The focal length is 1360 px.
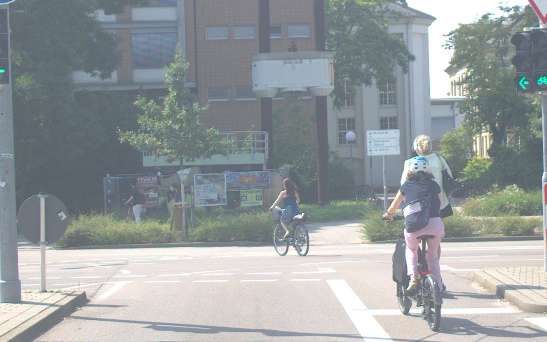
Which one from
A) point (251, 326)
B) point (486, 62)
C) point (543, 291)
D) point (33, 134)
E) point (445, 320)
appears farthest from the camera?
point (486, 62)

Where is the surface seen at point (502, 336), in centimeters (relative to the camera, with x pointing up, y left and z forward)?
(-152, -211, 1251)

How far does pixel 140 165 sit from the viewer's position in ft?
200

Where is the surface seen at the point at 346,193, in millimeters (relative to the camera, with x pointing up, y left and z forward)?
(-1082, -3495, 65181)

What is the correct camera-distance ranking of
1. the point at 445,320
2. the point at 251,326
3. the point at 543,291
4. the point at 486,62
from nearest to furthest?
the point at 445,320 → the point at 251,326 → the point at 543,291 → the point at 486,62

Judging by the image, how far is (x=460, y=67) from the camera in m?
79.9

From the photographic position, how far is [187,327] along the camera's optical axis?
1345 cm

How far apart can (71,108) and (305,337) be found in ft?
143

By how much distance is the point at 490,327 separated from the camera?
1354cm

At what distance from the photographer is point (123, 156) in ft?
199

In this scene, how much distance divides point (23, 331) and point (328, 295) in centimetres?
548

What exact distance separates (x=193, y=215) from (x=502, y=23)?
35.1 metres

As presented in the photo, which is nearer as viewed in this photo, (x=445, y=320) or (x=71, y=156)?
(x=445, y=320)

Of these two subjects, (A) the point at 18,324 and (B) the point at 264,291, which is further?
(B) the point at 264,291

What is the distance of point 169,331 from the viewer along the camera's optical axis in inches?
517

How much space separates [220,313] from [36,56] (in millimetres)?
41150

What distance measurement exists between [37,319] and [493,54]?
65.7 metres

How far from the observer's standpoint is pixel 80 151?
54.7 meters

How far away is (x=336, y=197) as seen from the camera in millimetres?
59114

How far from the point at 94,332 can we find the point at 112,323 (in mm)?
803

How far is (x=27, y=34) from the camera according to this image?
5516cm

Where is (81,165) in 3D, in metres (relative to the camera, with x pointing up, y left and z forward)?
(0.25, 8.48, 59.91)
